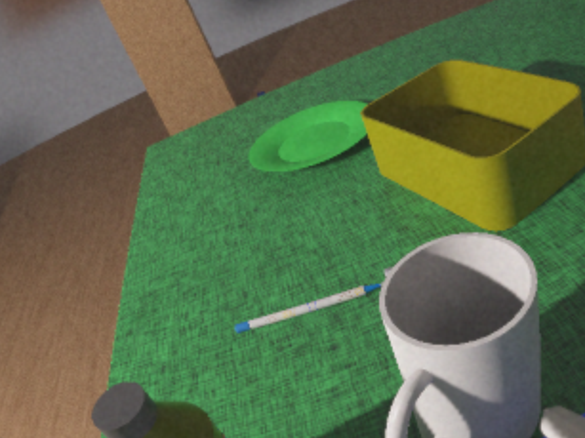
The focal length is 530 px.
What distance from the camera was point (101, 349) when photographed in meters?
1.648

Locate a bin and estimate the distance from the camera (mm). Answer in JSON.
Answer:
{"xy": [479, 126], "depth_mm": 570}

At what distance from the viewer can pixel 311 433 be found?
338 millimetres

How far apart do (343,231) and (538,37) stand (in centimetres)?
48.0

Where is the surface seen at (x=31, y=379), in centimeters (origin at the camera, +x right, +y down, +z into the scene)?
(-90.2, 58.0, 162.8)

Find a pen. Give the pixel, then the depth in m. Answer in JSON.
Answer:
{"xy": [305, 307], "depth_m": 0.434}

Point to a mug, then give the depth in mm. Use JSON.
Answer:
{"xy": [473, 378], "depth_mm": 224}

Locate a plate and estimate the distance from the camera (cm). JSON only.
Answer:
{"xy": [309, 136], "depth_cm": 71.1}

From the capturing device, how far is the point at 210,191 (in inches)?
27.35

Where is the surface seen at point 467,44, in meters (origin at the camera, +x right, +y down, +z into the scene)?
(0.288, -0.276, 0.786)

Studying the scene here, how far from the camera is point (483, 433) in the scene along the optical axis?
0.251m

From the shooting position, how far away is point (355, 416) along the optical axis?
13.28 inches

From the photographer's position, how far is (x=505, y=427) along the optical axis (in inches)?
9.89

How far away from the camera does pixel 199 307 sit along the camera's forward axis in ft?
1.630

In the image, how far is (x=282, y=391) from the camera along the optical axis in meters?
0.377
